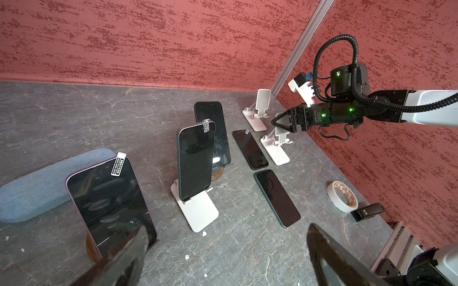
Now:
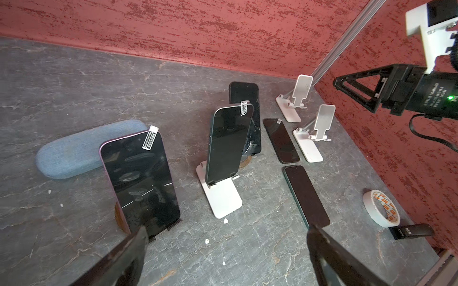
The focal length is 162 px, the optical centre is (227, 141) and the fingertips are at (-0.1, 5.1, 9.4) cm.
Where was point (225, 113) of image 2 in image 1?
[196, 130]
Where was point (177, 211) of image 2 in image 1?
[154, 232]
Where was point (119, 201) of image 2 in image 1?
[91, 233]
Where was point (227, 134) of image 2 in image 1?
[200, 150]
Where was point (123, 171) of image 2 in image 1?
[92, 201]
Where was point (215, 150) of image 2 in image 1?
[190, 167]
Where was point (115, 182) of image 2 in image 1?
[85, 213]
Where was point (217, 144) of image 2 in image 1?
[192, 160]
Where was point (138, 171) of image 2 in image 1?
[109, 198]
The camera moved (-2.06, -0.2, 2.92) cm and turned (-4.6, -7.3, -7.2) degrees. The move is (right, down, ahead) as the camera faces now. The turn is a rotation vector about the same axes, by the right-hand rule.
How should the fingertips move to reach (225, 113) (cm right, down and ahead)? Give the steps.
Match in image 1: (196, 130)
Lens distortion: small
With the camera's turn undone = (196, 130) rotated by (4.6, 7.3, 7.2) degrees = (219, 115)
Disparity in x = 219 - 225 = -6 px, too small to triangulate
Depth ~ 22.5 cm
Right of the camera ~ -0.3 cm
Down from the camera ~ -3.7 cm
From the fingertips = (right, down, depth) - fingertips = (-0.3, -3.7, 22.5) - (-0.1, 5.1, 9.4) = (-0.2, -8.8, 13.1) cm
Between the fingers? no
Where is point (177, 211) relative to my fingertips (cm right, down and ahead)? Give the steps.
Match in image 1: (154, 232)
Lens distortion: small
With the camera's turn undone = (154, 232) rotated by (4.6, 7.3, 7.2) degrees = (171, 204)
Disparity in y = 204 - 211 = -7 px, too small to triangulate
Depth ~ 25.9 cm
Right of the camera ~ -8.0 cm
Down from the camera ~ 10.4 cm
From the fingertips = (right, down, depth) - fingertips = (-8.0, 10.4, 25.9) - (-0.1, 5.1, 9.4) = (-7.9, 5.3, 16.5) cm
Between the fingers? no
